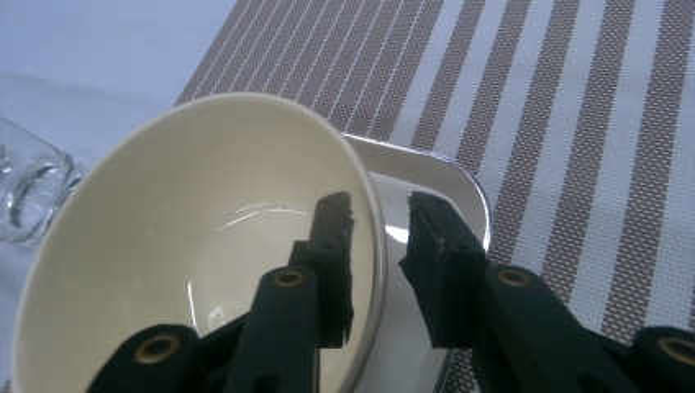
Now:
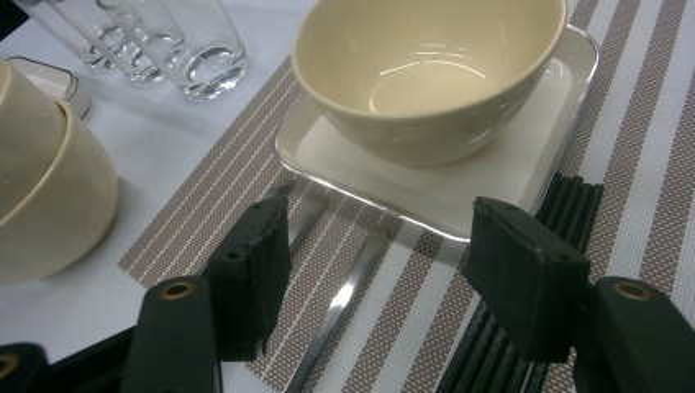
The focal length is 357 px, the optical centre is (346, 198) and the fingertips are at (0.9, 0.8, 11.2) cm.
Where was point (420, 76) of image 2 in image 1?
[257, 224]
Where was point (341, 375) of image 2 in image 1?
out of view
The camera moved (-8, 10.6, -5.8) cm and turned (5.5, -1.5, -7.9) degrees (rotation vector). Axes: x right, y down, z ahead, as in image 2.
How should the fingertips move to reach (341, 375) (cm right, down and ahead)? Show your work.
In image 1: out of view, so can't triangulate
Estimated depth: about 15.9 cm
Right of the camera = (x - centre x) * depth / focal length = (341 - 346) * 15.9 / 357 = -0.2 cm
Down from the camera = (y - centre y) * depth / focal length = (375 - 198) * 15.9 / 357 = 7.9 cm
Offset = (right, down, depth) - fingertips = (-0.2, 7.9, 15.9) - (0.9, 0.8, 11.2) = (-1.1, 7.1, 4.7) cm
Between the fingers? no
